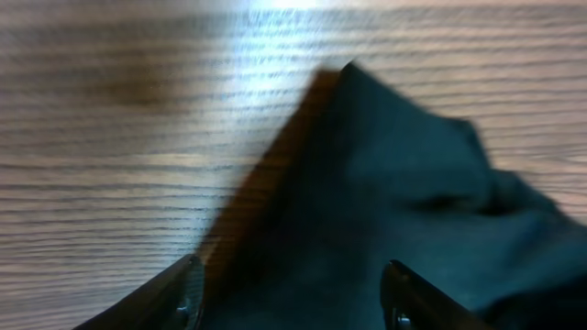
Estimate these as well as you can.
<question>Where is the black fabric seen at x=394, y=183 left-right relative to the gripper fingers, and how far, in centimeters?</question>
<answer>Estimate: 5.4 cm to the right.</answer>
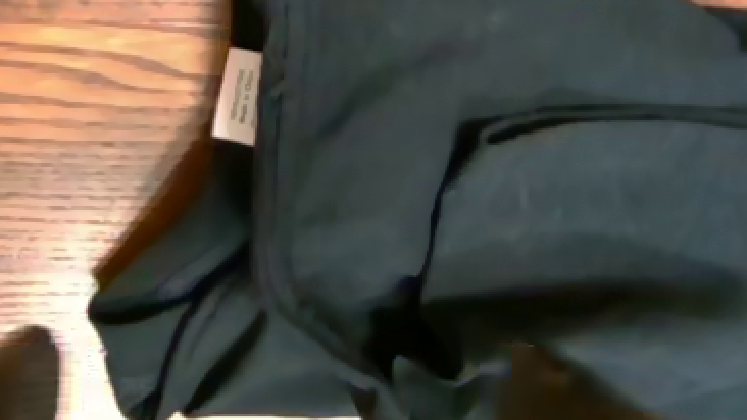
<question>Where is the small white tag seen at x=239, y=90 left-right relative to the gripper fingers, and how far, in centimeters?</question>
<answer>Estimate: 1.3 cm to the left.</answer>
